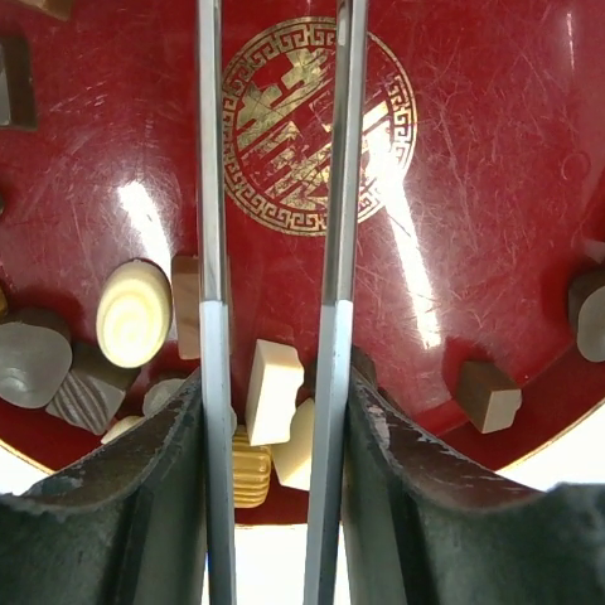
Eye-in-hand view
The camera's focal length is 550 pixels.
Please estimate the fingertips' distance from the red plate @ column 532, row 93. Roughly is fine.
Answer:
5 inches.
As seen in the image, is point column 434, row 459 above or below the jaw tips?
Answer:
Below.
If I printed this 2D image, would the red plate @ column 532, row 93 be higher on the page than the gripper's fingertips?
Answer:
Yes.
